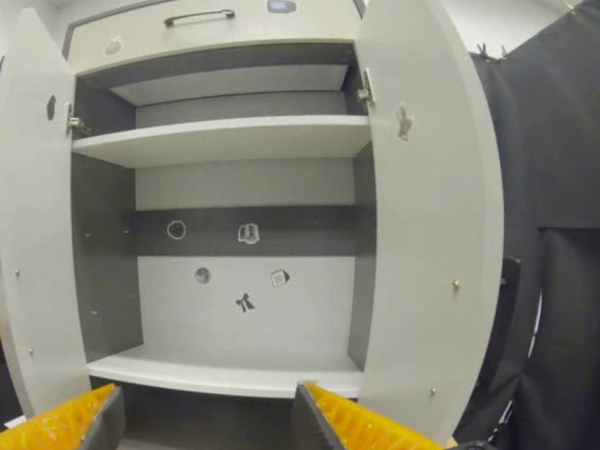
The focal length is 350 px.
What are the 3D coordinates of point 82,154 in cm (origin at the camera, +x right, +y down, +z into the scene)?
(-28.3, -11.9, 37.6)

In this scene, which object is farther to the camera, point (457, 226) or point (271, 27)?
point (271, 27)

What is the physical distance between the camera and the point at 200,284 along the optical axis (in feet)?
1.825

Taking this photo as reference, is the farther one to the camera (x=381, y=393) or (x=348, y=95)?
(x=348, y=95)

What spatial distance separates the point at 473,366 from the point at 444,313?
0.048 metres

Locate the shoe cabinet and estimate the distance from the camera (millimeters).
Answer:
(225, 190), 556 millimeters

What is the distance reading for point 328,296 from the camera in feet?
1.872

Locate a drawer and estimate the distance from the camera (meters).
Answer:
(214, 21), 0.342 meters

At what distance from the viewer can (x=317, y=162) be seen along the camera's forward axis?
56.0cm

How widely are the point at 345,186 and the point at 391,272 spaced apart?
0.924ft

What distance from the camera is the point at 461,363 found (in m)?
0.156

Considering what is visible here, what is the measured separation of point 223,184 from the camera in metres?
0.555

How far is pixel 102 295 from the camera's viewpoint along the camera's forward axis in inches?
16.44

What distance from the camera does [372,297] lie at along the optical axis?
41.3 centimetres

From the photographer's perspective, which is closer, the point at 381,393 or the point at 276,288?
the point at 381,393

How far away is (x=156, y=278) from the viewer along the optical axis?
0.550 meters

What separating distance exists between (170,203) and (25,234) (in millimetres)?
316

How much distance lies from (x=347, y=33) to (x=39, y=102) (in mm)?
358

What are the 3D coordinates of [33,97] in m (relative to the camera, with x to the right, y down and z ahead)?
(-0.255, -0.164, 0.241)
